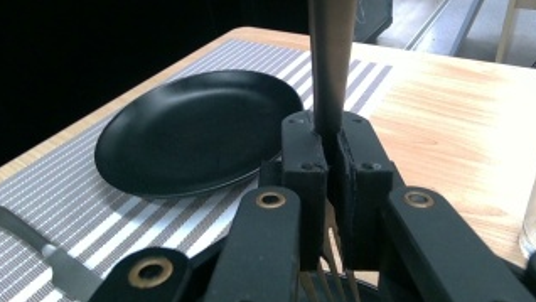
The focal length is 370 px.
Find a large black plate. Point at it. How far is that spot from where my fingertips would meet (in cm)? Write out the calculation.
Where the fingertips would meet: pixel (320, 141), depth ≈ 11.2 cm
Large black plate: pixel (189, 139), depth ≈ 39.1 cm
Ahead = object depth − fingertip depth = 39.1 − 11.2 = 27.9 cm
Right of the fingertips ≈ -11.8 cm
Down from the fingertips ≈ 1.4 cm
Distance = √(ahead² + right² + down²) = √(27.9² + (-11.8)² + 1.4²) = 30.3 cm
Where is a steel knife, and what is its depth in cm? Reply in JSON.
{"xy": [76, 280], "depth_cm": 27.0}
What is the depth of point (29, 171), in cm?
38.9
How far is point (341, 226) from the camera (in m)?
0.09
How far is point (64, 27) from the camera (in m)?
1.04
